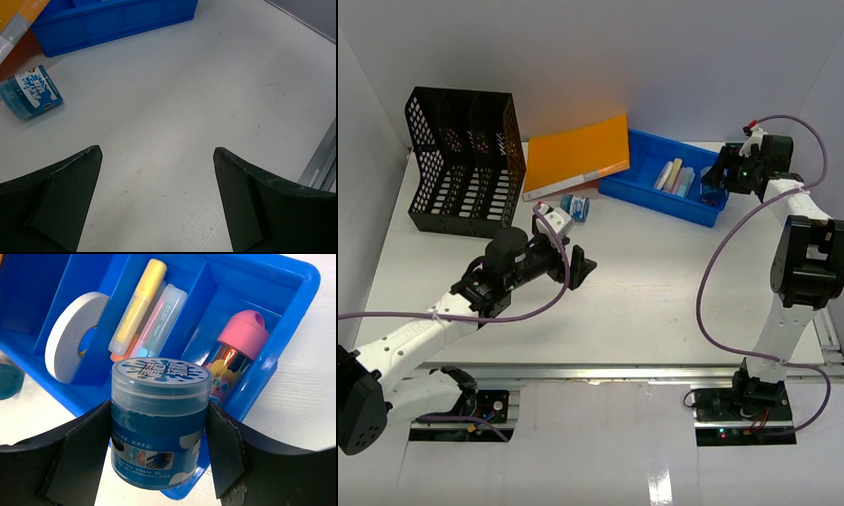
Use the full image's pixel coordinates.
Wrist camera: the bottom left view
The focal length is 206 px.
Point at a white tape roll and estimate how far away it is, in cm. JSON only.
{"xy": [70, 338], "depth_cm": 20.9}
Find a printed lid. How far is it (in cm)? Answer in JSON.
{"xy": [163, 372], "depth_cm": 12.4}
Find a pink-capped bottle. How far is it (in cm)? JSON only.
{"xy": [236, 354], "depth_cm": 19.2}
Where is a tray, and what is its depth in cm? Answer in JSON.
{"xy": [294, 285], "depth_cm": 15.7}
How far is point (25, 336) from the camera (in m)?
0.317
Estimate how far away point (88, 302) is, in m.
0.205
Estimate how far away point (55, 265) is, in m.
0.314
